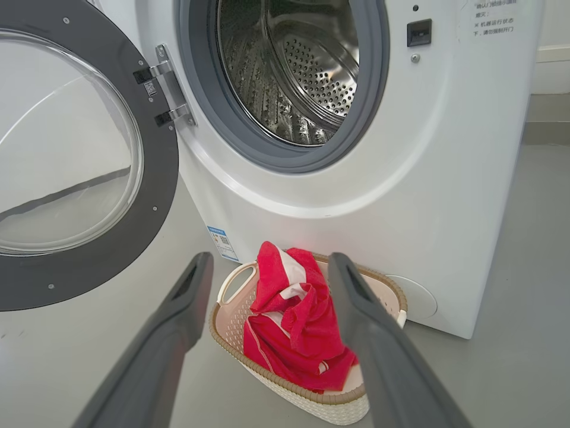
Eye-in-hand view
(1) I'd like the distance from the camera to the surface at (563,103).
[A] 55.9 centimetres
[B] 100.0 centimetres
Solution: [B]
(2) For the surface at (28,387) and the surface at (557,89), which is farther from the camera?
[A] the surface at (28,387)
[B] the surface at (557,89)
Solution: [B]
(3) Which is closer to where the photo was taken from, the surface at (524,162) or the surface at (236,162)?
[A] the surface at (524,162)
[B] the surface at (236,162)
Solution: [B]
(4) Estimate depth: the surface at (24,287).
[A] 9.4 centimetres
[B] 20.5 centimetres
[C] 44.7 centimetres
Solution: [C]
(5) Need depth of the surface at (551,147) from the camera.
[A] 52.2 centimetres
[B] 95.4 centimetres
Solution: [B]
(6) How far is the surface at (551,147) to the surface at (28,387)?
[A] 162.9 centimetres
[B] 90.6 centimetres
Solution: [A]
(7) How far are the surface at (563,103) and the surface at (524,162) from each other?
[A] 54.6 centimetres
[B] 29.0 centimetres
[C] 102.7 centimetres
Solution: [B]
